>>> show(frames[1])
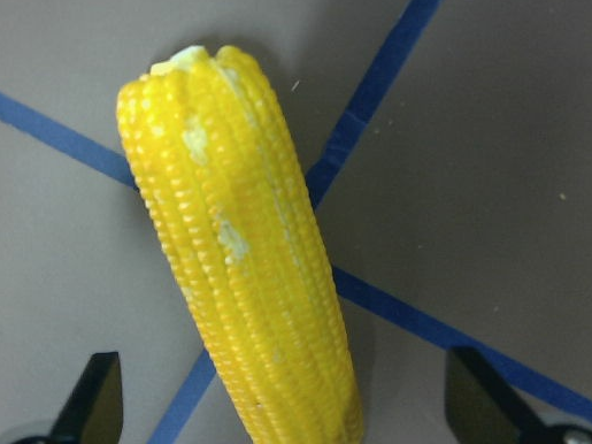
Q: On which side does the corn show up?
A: left
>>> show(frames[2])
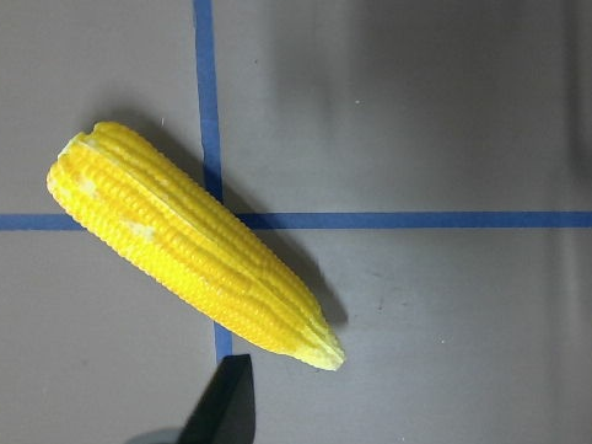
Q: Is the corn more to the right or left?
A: left
